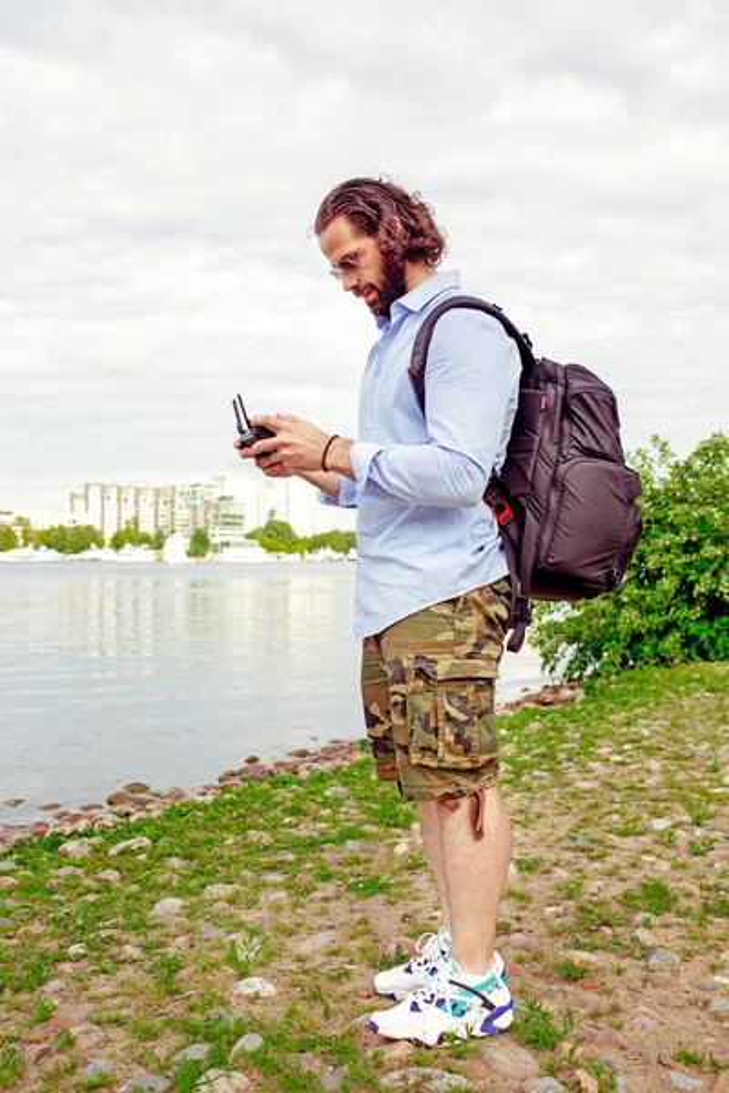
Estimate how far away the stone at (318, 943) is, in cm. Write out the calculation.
Edges: (296, 950), (335, 937)
True size ≈ 18.3 cm
Size in the image = √((335 - 296)² + (950 - 937)²) = 41 px
Focal length ≈ 1040 px
Depth = focal length × true size / size in the image = 1040 × 18.3 / 41 = 464.2 cm
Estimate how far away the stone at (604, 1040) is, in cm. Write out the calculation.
Edges: (583, 1038), (626, 1042)
True size ≈ 14.5 cm
Size in the image = √((626 - 583)² + (1042 - 1038)²) = 43 px
Depth = focal length × true size / size in the image = 1040 × 14.5 / 43 = 350.7 cm
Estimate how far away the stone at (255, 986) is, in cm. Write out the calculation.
Edges: (234, 988), (276, 988)
True size ≈ 16.4 cm
Size in the image = 276 - 234 = 42 px
Depth = focal length × true size / size in the image = 1040 × 16.4 / 42 = 406.1 cm
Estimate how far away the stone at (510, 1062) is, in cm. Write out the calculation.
Edges: (481, 1060), (537, 1060)
True size ≈ 18.3 cm
Size in the image = 537 - 481 = 56 px
Depth = focal length × true size / size in the image = 1040 × 18.3 / 56 = 339.9 cm
